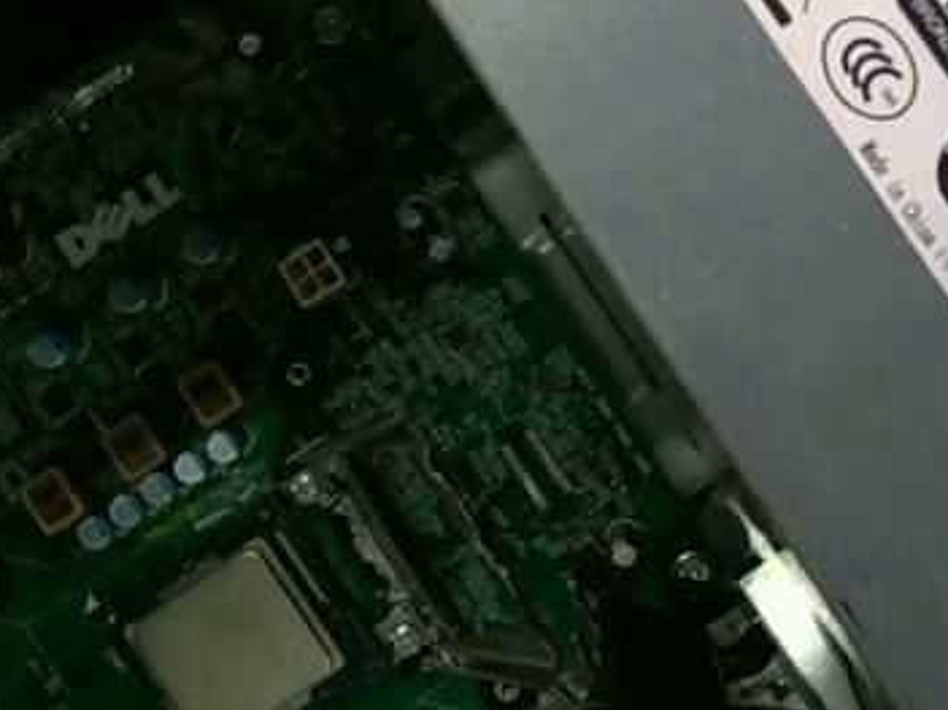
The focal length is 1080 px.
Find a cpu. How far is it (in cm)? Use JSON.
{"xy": [230, 646], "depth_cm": 20.6}
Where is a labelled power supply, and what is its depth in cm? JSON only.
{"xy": [862, 4], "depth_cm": 7.7}
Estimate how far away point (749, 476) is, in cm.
7.6
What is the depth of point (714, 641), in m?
0.214
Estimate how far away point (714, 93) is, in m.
0.077
